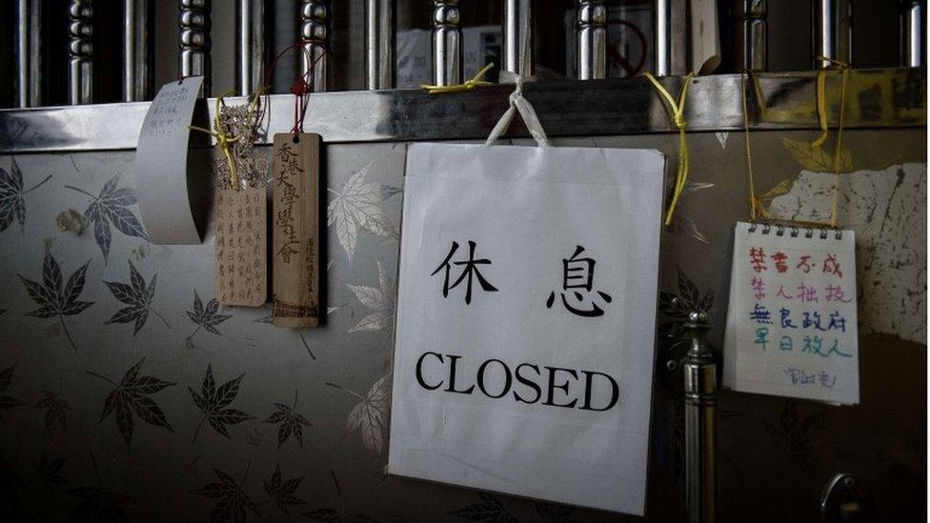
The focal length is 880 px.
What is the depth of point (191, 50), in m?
0.849
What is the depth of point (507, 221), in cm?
74.4
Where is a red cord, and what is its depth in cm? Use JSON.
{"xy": [295, 88], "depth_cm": 80.4}
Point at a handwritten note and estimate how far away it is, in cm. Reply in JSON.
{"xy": [792, 314], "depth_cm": 70.7}
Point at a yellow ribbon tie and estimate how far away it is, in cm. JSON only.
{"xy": [681, 135], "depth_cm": 73.1}
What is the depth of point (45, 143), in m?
0.874
